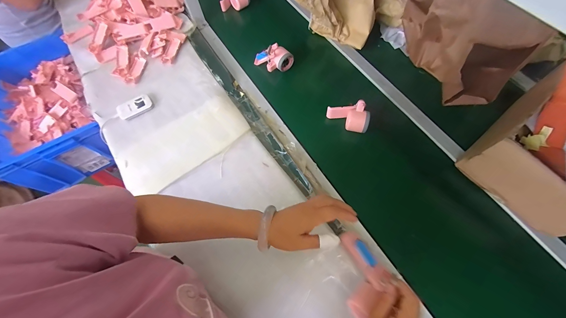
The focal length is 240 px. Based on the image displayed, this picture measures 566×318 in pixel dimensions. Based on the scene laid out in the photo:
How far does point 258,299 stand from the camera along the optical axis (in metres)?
0.50

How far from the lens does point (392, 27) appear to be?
31.60 inches

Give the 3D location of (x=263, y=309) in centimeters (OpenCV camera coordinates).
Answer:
(-4.0, 31.3, 49.3)

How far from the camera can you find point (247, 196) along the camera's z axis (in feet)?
2.01

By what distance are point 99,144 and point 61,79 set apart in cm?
27.1

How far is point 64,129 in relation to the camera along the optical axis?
836 mm

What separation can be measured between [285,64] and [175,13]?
46.6 cm

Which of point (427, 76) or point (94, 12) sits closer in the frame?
point (427, 76)

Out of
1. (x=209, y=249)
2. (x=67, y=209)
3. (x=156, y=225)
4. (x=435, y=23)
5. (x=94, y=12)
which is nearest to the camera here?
(x=67, y=209)

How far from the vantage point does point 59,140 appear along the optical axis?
73.8 centimetres

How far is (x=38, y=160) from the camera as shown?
75.6cm

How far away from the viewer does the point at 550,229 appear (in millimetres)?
486

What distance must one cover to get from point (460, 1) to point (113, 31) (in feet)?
3.31

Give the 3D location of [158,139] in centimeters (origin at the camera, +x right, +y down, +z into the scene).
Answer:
(-34.7, -5.4, 66.2)

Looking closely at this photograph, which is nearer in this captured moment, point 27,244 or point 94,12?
point 27,244

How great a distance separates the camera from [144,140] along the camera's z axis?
66.0cm

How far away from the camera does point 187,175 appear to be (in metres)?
0.62

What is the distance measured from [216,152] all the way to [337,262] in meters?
0.40

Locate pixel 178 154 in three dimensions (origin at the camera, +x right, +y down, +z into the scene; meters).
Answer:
(-0.281, -0.011, 0.640)

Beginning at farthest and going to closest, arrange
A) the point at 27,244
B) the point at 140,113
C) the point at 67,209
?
the point at 140,113, the point at 67,209, the point at 27,244

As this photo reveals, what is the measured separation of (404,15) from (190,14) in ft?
2.30

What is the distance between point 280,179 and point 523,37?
2.028 feet
